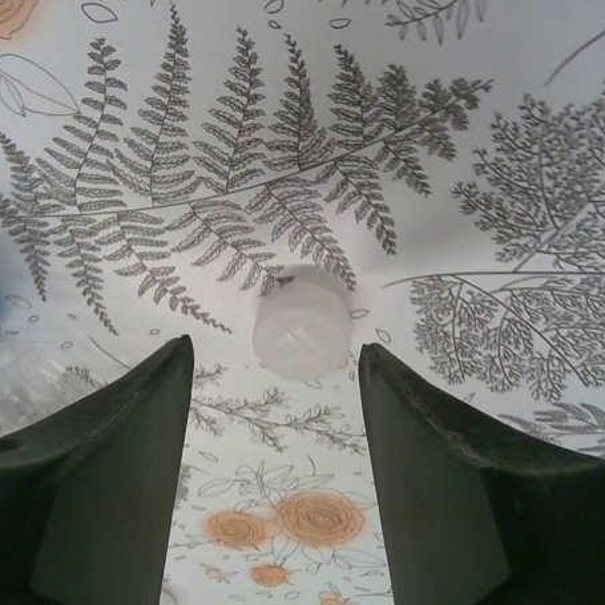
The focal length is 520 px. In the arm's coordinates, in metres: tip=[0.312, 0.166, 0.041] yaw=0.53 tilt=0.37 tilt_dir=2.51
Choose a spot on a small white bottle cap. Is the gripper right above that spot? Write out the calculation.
Small white bottle cap: at (302, 326)
Where the gripper would land: (288, 298)
Offset right in the picture: about 0.005 m
Offset up in the picture: about -0.010 m
Picture right, in the arm's axes = (cos(yaw), sin(yaw)) = (cos(0.53), sin(0.53)) = (0.863, 0.506)
Picture up, in the arm's axes = (-sin(yaw), cos(yaw)) = (-0.506, 0.863)
Move = offset right * picture right + offset up * picture up = 0.005 * (0.863, 0.506) + (-0.010) * (-0.506, 0.863) = (0.009, -0.006) m
New position = tip + move = (0.312, 0.166) + (0.009, -0.006) = (0.321, 0.160) m
Distance to move = sqrt(0.009^2 + (-0.006)^2) = 0.011 m
Lined up (within 0.02 m)? 0.011 < 0.02, so yes
